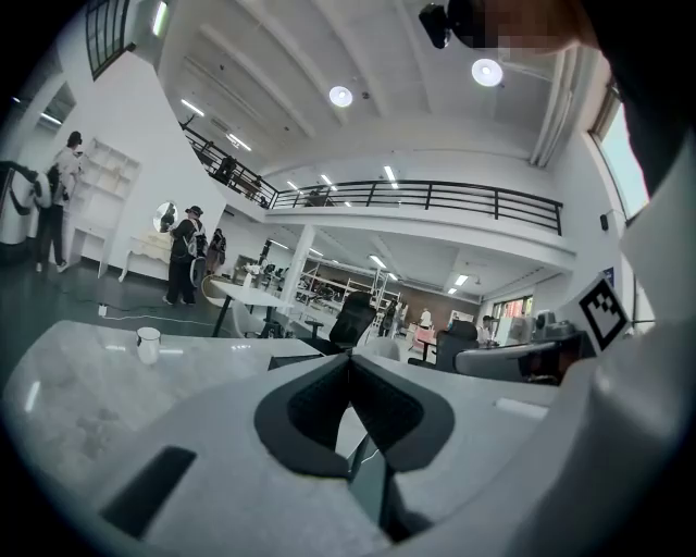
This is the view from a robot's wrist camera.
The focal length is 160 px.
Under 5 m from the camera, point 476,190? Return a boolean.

True

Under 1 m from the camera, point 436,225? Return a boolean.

False

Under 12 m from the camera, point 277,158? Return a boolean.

True

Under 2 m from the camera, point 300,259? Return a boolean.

False

